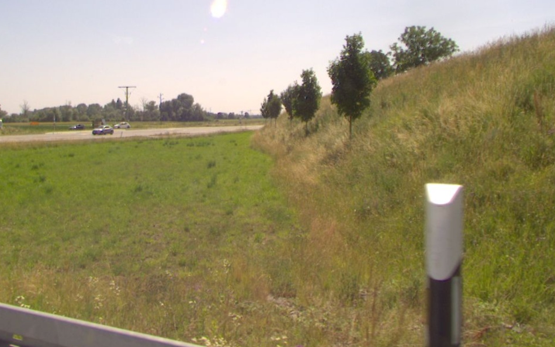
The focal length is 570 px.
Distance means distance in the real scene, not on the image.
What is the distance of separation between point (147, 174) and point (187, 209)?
12.4m

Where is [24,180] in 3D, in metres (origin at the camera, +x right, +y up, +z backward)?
(-14.34, -0.44, -30.90)

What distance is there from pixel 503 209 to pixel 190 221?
10.5m

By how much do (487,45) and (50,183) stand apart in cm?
2355

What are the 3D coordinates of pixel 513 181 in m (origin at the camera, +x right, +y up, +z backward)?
(4.98, -0.14, -13.57)

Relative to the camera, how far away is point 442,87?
27244 millimetres

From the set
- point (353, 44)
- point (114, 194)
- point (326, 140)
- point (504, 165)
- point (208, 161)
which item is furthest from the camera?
point (208, 161)

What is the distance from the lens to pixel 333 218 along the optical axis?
18.1 m

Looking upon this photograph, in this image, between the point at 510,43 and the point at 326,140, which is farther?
the point at 326,140

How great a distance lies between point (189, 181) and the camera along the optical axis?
3259 centimetres

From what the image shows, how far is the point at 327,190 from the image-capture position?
66.6 ft

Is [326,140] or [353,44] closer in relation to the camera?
[353,44]

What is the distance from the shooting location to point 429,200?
15926 mm

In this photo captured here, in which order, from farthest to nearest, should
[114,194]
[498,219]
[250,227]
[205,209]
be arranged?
[114,194], [205,209], [250,227], [498,219]

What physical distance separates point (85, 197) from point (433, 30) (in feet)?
189

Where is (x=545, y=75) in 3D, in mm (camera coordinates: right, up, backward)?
(7539, 2764, -17949)

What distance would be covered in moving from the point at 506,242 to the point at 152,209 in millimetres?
14235

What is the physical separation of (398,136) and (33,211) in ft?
46.5

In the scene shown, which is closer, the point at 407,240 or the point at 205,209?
the point at 407,240

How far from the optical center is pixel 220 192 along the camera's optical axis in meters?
28.0

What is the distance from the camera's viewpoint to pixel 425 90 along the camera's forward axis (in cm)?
2900

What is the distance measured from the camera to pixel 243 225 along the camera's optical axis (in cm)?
2015

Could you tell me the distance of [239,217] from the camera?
71.6 ft
